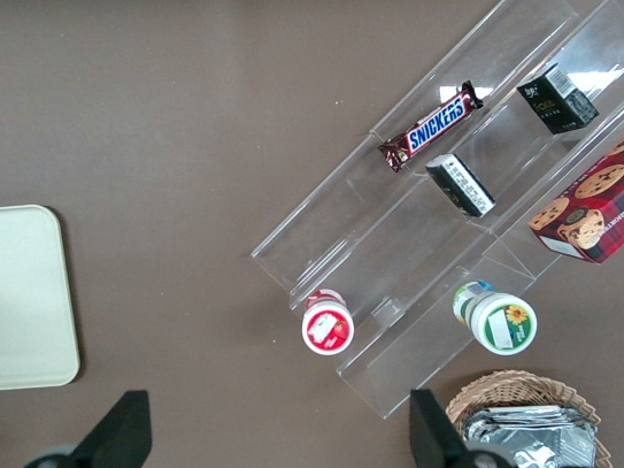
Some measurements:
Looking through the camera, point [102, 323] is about 64.1cm away.
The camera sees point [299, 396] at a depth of 64.5cm.
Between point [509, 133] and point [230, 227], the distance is 39.0cm.
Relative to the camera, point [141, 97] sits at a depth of 60.7cm.
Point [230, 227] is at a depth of 62.4cm.
